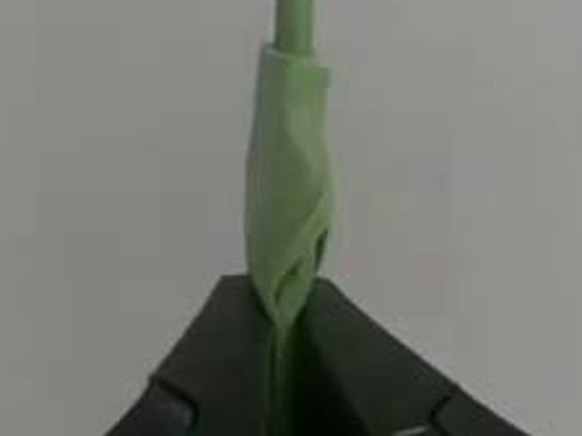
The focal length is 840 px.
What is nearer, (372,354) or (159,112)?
(372,354)

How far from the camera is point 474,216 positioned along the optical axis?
283 millimetres

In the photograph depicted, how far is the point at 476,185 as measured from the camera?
0.281m

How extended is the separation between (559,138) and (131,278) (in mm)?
148

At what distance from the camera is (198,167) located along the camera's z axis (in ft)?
0.913

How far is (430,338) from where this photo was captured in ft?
0.956

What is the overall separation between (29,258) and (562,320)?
0.180 meters

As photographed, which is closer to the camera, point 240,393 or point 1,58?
point 240,393

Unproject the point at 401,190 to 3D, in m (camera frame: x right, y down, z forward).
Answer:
(0.035, -0.009, 0.281)

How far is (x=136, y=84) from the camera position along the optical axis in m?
0.273

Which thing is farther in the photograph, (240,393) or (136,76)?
(136,76)

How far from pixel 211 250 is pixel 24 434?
96 mm

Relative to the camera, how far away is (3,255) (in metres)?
0.284

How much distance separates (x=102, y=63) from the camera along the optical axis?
0.890 feet

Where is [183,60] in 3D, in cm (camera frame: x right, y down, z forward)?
(-3.6, -5.2, 27.1)

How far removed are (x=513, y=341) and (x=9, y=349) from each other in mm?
173

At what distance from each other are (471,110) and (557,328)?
7.8 centimetres

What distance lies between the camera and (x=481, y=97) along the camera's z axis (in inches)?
10.81

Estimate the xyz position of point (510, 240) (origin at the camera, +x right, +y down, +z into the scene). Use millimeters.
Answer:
(71, 7, 284)

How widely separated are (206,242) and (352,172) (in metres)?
0.054

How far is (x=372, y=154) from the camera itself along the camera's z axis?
278 millimetres
